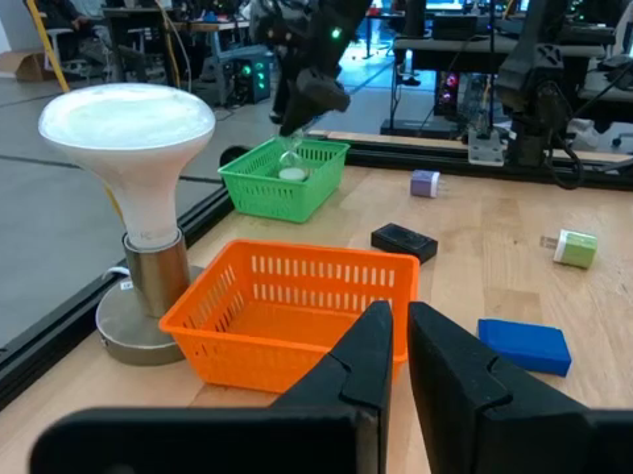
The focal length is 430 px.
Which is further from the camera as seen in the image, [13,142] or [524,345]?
[13,142]

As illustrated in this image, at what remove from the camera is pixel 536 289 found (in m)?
0.370

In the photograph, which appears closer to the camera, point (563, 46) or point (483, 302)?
point (483, 302)

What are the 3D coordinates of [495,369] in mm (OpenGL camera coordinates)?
(29, -22, -67)

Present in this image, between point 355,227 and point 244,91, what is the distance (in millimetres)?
3876

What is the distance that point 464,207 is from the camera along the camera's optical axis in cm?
52.1

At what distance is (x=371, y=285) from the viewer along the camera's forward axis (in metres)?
0.332

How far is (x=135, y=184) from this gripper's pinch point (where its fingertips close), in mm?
205

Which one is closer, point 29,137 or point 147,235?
point 147,235

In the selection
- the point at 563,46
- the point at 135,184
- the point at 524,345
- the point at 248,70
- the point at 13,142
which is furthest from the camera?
the point at 248,70

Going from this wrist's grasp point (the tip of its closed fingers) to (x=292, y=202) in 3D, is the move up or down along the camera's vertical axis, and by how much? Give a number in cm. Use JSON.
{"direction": "up", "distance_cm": 5.9}

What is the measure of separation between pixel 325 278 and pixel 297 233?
0.472 feet

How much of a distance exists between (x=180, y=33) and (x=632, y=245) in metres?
4.019

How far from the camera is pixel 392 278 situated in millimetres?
325

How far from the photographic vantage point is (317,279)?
0.343 meters

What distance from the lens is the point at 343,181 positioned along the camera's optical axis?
60.6cm

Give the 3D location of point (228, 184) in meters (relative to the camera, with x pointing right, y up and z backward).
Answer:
(-0.099, 0.060, -0.504)

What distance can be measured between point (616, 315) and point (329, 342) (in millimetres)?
242

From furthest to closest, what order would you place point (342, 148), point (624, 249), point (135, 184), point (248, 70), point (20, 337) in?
point (248, 70) → point (342, 148) → point (624, 249) → point (20, 337) → point (135, 184)

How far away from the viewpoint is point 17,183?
2.739 metres

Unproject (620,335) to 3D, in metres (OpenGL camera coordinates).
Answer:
(0.240, -0.078, -0.312)

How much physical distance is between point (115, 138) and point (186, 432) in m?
0.232

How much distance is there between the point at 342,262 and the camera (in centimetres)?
33.3

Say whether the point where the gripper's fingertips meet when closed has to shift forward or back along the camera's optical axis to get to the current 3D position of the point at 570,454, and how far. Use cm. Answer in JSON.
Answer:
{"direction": "back", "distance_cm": 7.1}

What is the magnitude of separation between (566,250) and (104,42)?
4.378m

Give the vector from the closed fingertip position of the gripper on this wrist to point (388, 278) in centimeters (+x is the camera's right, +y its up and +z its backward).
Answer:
(3.5, -1.2, -21.8)

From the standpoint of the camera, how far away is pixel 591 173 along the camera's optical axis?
56.6 cm
